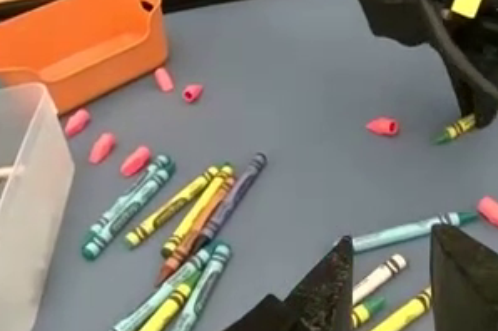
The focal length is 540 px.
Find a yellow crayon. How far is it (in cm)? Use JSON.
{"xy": [179, 201], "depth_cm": 36.2}
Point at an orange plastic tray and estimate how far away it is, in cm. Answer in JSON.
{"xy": [82, 44], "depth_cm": 53.7}
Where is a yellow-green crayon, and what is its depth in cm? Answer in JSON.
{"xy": [152, 326], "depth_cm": 29.0}
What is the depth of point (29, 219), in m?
0.317
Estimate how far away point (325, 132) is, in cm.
40.8
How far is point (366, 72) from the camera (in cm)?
46.3
